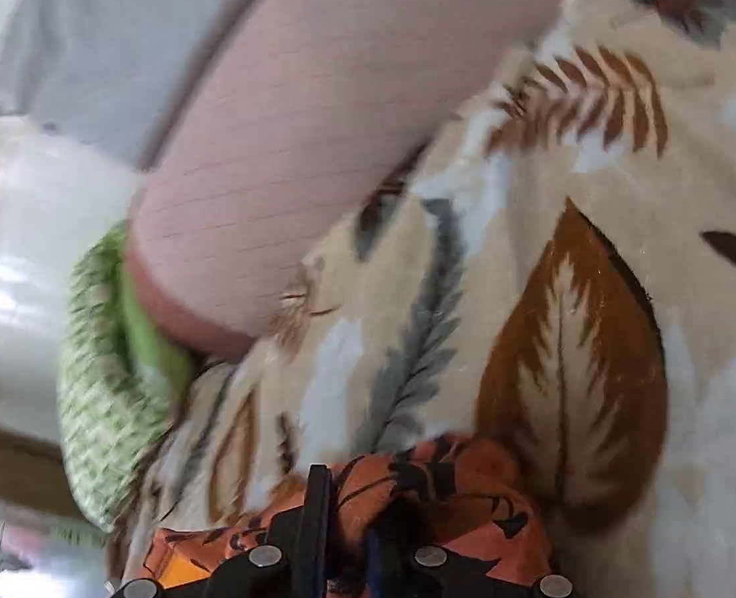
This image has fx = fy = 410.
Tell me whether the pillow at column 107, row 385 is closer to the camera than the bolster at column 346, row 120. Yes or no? No.
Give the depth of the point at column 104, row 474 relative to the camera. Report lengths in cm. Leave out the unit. 53.4
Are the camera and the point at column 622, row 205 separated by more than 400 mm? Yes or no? No.
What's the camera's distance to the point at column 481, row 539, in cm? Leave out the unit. 10.0
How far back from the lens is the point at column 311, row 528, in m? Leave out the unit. 0.082
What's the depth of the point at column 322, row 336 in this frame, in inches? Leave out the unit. 14.2
